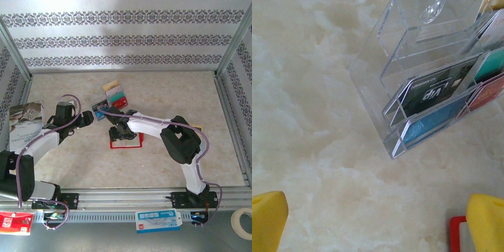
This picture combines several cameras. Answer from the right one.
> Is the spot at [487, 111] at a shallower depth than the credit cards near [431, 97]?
Nope
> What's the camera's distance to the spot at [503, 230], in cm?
Approx. 6.9 cm
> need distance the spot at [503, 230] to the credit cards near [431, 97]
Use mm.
Approx. 135 mm
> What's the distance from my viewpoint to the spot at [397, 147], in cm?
Approx. 19.8 cm
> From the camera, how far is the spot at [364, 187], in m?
Approx. 0.191 m
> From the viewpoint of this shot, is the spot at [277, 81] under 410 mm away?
Yep
